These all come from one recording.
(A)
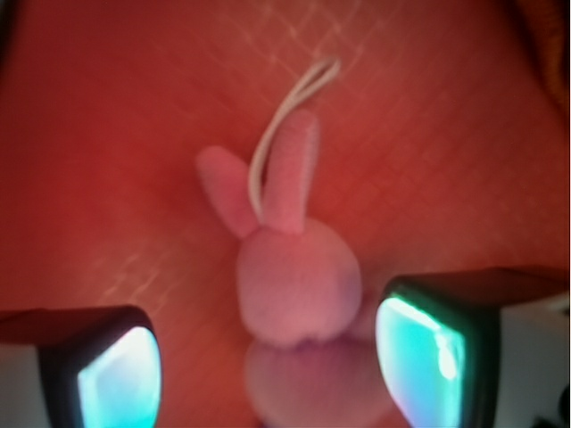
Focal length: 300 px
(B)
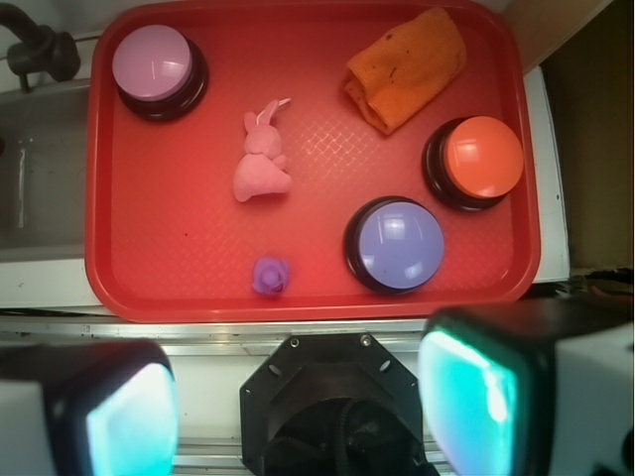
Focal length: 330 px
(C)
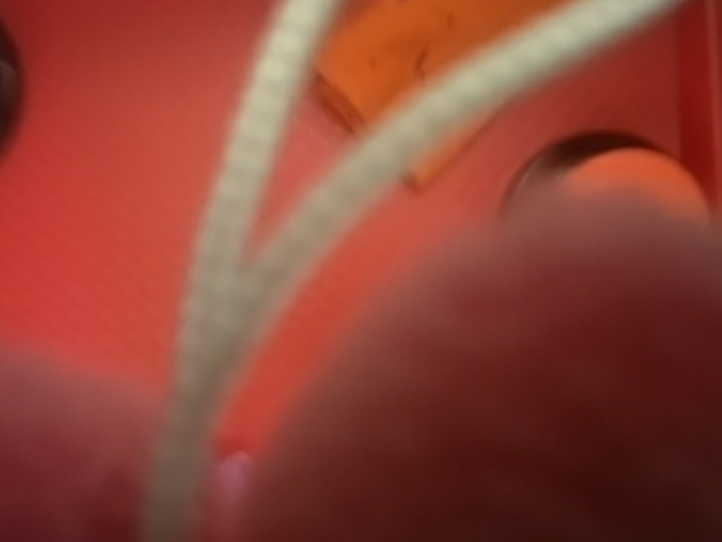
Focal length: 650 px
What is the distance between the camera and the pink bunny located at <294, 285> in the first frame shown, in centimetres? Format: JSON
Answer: {"value_cm": 8.4}
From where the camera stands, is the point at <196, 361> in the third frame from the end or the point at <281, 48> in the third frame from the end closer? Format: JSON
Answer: {"value": "point at <281, 48> in the third frame from the end"}
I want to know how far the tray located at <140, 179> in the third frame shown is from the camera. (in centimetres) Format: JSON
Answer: {"value_cm": 26.0}
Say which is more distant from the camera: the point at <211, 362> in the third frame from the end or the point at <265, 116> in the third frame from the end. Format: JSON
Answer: {"value": "point at <211, 362> in the third frame from the end"}
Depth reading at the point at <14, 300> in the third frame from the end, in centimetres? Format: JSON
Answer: {"value_cm": 9.3}
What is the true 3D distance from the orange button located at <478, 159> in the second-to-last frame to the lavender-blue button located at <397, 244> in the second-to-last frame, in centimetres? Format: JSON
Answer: {"value_cm": 10.0}
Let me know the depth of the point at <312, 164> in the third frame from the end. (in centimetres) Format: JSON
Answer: {"value_cm": 8.3}
